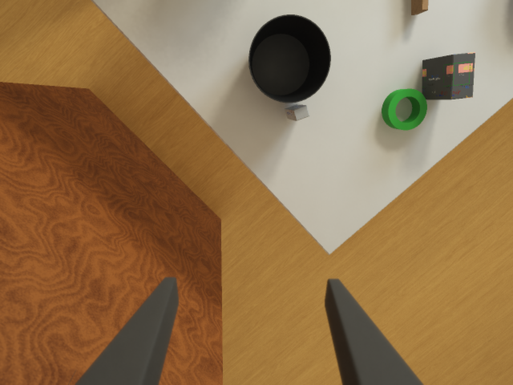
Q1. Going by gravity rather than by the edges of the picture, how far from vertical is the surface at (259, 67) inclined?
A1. 90 degrees.

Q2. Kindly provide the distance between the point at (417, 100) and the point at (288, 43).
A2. 0.174 meters.

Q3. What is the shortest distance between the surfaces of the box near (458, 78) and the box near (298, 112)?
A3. 0.161 meters.

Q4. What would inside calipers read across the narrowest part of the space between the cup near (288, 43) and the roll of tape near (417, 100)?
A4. 0.102 meters.

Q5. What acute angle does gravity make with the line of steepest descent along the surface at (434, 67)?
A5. 0 degrees.

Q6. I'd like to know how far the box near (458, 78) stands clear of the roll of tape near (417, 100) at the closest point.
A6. 0.005 meters.

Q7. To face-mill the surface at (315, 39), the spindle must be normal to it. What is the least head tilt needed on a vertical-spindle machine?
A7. 83 degrees.

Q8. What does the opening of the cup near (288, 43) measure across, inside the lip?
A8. 0.085 meters.

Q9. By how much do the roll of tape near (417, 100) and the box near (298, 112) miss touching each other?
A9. 0.108 meters.

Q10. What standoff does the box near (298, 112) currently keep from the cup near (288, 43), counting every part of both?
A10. 0.007 meters.

